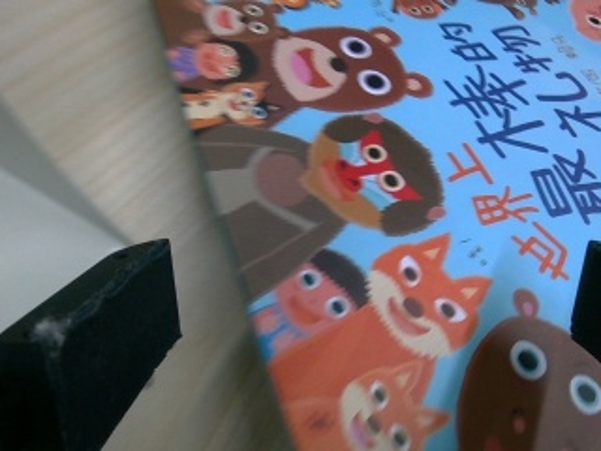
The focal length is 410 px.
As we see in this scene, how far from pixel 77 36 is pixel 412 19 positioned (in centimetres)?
13.9

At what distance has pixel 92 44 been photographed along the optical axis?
0.17 meters

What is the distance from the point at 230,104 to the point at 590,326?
0.11m

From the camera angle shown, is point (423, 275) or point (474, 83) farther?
point (474, 83)

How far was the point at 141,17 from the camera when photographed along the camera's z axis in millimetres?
187

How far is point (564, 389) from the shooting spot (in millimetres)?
86

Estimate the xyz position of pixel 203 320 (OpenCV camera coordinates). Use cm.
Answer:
(-2.9, 2.9, 12.7)

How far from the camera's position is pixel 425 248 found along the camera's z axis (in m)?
0.10

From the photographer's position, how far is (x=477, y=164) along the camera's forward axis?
4.87 inches

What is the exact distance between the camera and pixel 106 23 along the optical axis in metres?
0.18

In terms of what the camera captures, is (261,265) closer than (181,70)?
Yes

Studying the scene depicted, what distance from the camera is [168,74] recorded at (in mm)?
173

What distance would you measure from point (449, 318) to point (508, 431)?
0.03 meters

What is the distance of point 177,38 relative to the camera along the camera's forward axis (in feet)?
0.49

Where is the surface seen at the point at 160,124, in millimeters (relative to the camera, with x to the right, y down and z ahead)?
(-53, -38, 160)

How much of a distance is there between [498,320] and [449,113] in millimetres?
77

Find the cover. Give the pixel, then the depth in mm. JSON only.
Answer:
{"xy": [506, 170], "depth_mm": 124}

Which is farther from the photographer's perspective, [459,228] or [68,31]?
[68,31]
